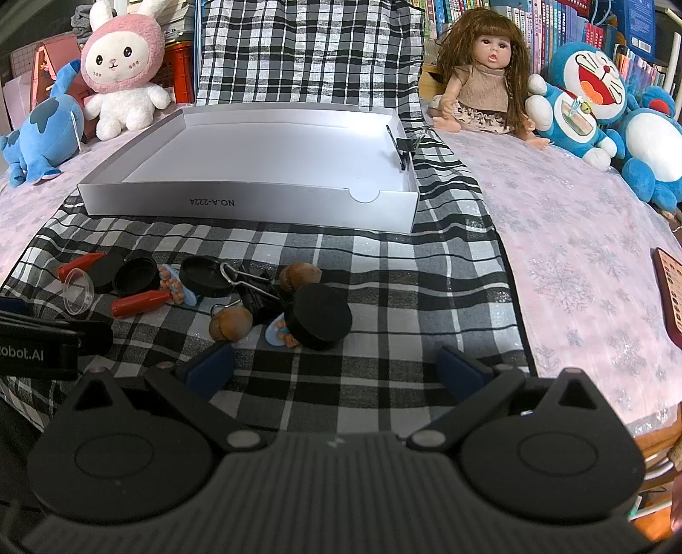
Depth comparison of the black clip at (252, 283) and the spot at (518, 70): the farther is the spot at (518, 70).
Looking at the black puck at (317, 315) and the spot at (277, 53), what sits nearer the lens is the black puck at (317, 315).
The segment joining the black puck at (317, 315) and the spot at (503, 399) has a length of 98 mm.
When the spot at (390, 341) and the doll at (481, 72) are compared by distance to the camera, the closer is the spot at (390, 341).
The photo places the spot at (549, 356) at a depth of 152 mm.
